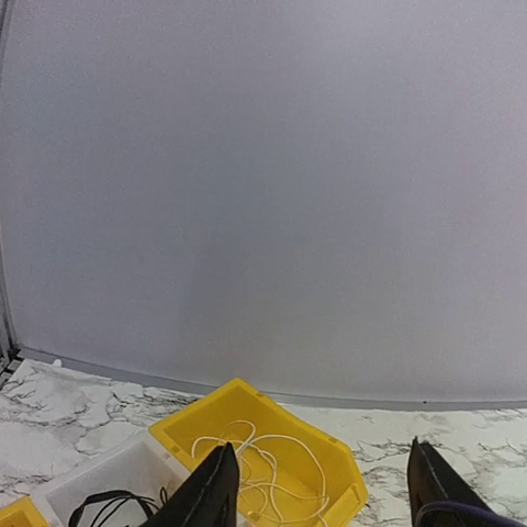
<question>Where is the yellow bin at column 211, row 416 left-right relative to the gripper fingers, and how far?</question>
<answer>Left 4.3 inches</answer>
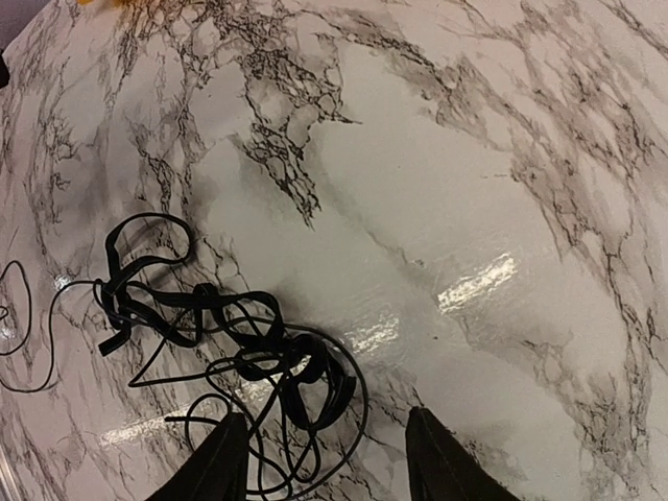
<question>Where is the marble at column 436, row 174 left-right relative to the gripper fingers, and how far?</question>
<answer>Right 2.0 inches</answer>
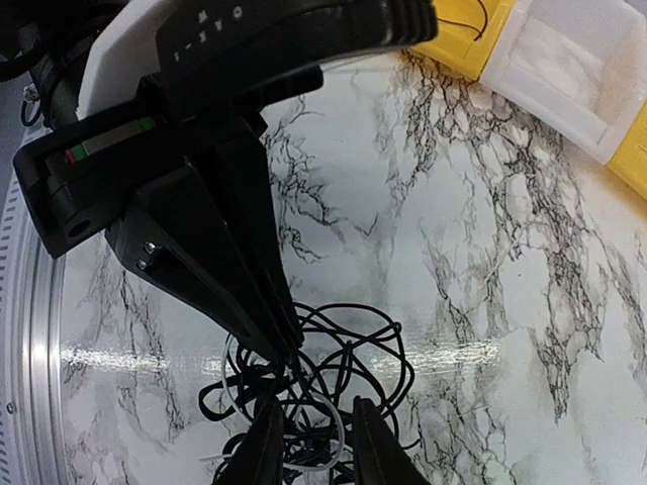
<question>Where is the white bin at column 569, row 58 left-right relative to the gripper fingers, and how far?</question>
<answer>Right 10.2 inches</answer>
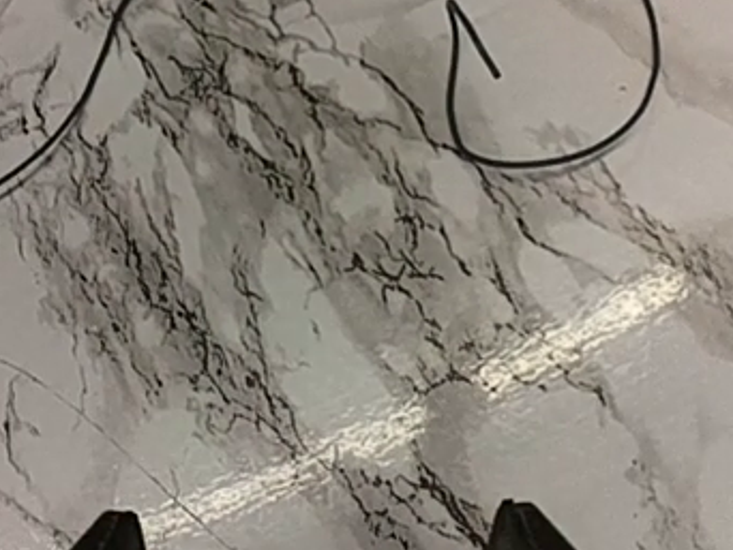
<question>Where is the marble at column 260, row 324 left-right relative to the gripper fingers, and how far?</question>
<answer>Left 0.6 inches</answer>
